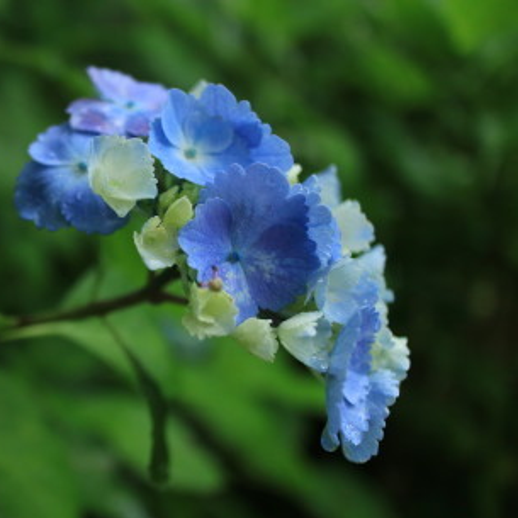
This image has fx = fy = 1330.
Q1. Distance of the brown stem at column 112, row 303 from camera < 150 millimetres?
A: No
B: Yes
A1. A

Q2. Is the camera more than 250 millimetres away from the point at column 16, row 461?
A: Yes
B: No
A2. A

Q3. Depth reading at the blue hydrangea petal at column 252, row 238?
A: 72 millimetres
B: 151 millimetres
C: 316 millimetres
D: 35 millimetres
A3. C

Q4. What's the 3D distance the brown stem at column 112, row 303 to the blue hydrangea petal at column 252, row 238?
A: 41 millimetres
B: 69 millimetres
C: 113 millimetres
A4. B

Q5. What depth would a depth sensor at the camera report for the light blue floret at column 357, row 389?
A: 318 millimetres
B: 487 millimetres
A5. A

